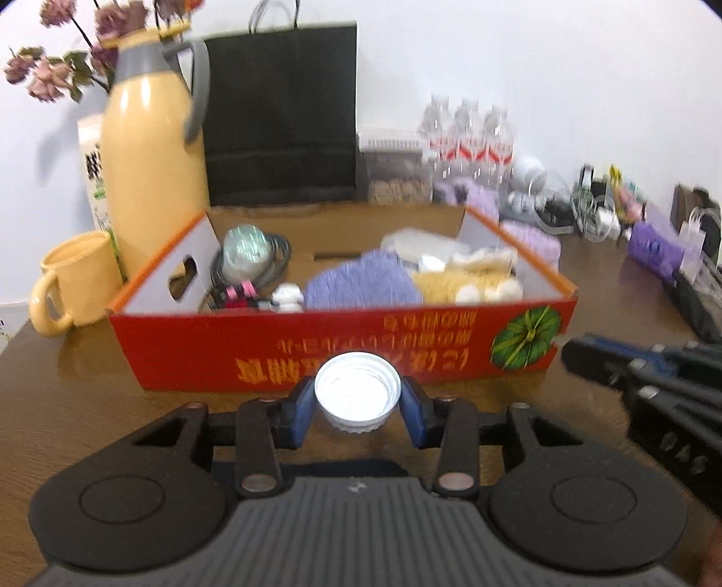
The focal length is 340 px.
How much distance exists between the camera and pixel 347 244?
16.04 inches

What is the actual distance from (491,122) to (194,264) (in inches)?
22.68

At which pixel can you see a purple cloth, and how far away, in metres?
(361,282), 0.277 metres

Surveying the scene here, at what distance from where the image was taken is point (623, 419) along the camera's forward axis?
0.189 meters

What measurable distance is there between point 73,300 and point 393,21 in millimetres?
645

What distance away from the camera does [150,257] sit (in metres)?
0.338

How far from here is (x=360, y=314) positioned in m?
0.190

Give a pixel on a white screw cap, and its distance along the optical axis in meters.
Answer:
(358, 396), 0.139 meters

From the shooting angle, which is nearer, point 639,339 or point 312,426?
point 312,426

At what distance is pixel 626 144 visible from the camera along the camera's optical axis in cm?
60.0

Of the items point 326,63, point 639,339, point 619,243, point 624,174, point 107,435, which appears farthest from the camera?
point 624,174

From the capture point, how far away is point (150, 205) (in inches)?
12.40

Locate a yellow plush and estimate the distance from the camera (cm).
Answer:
(469,285), 21.6 cm

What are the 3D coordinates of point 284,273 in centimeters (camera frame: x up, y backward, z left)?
(3.2, -37.7, 8.5)

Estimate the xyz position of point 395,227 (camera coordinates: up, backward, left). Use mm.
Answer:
(89, -401, -44)

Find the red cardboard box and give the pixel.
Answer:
[343,348]

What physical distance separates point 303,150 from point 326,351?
1.206ft

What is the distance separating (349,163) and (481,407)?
0.396m

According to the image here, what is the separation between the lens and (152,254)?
338 mm

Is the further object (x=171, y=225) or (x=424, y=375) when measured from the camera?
(x=171, y=225)

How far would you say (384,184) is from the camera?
493 mm
